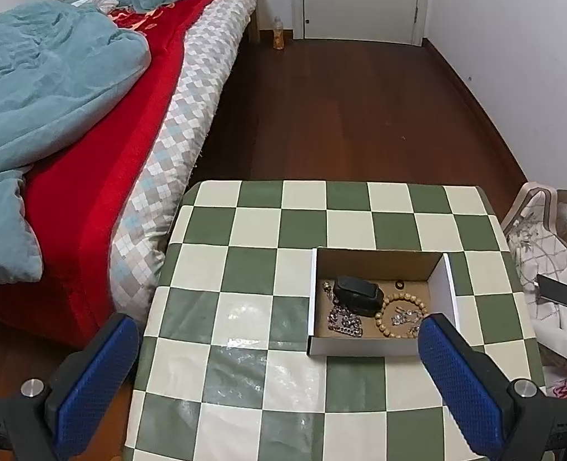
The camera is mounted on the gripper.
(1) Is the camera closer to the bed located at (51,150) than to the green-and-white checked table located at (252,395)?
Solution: No.
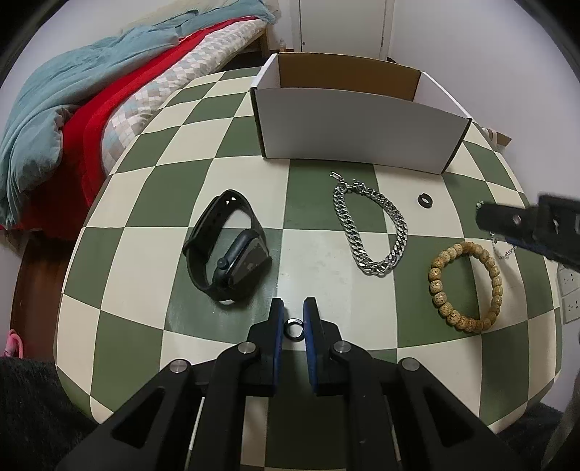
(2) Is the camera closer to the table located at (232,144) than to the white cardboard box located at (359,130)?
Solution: No.
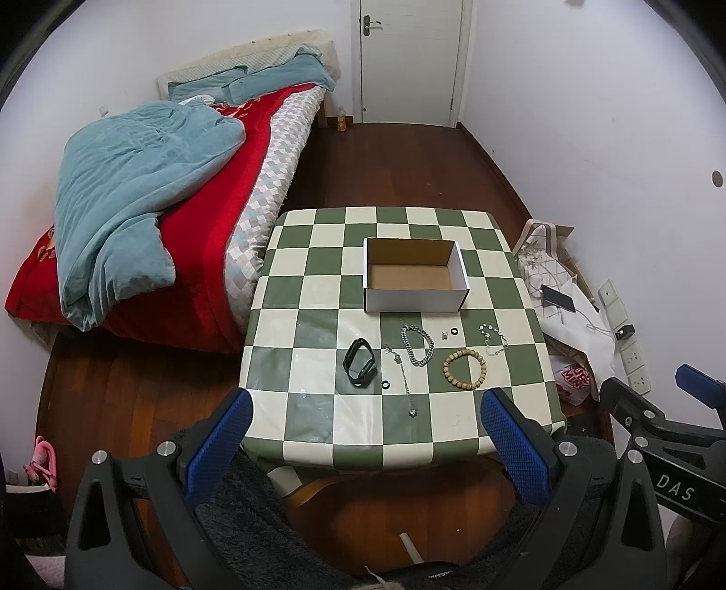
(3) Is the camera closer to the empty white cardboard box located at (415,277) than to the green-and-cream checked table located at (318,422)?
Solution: No.
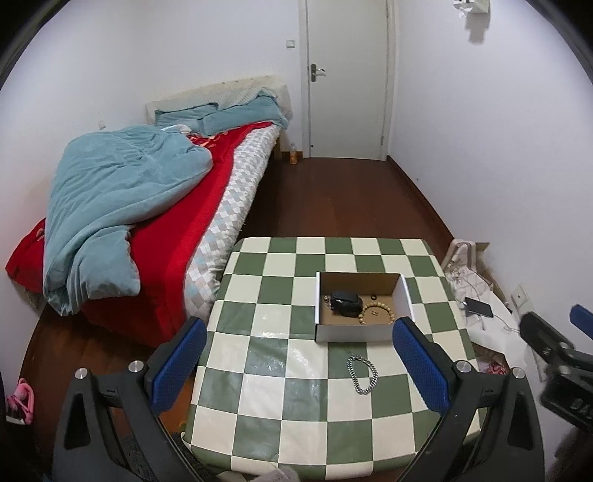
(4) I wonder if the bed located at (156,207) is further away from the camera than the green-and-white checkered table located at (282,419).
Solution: Yes.
